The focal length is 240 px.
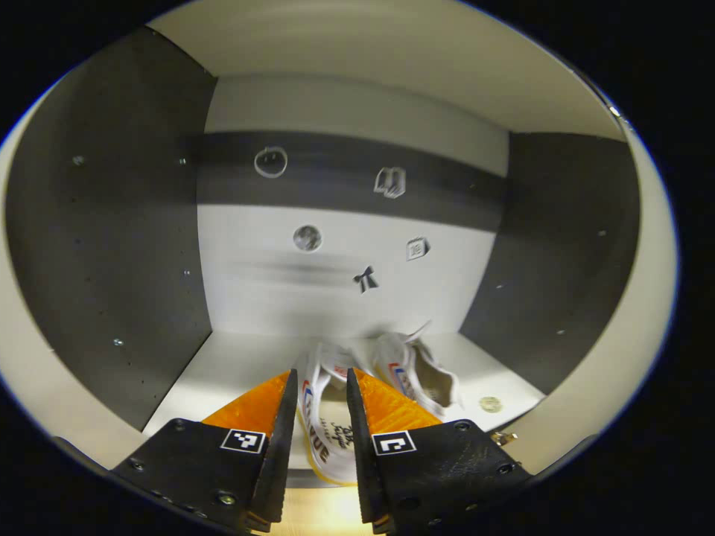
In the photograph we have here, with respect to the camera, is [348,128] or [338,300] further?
[338,300]

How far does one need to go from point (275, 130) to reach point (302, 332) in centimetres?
34.3

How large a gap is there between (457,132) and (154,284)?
44.4 centimetres

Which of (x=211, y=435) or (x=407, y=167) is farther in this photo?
(x=407, y=167)

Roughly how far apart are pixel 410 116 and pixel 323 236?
0.758ft

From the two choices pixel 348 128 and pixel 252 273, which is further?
pixel 252 273

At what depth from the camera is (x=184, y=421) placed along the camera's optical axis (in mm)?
53

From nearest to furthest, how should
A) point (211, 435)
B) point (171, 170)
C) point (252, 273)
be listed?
point (211, 435) < point (171, 170) < point (252, 273)

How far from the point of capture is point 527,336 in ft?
0.892

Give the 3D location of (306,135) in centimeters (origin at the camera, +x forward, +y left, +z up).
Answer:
(24.9, 5.8, 18.9)

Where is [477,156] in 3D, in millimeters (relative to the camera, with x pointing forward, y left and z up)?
(302, -193, 197)

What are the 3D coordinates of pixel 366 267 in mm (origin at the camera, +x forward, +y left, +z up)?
(346, -13, 1)

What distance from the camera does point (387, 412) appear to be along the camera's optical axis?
0.089 meters

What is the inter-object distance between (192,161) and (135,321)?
0.739 feet

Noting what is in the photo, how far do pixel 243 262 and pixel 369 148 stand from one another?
0.247 metres

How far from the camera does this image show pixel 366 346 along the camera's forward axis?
1.214 feet

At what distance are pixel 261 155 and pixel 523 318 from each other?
0.444 meters

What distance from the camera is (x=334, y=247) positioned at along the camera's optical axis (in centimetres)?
32.6

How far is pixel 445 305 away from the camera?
41.0 centimetres

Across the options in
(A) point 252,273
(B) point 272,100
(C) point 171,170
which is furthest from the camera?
(A) point 252,273

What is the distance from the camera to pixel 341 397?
0.229 m

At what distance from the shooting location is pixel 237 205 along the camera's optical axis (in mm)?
272

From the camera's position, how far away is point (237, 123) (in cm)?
22.3
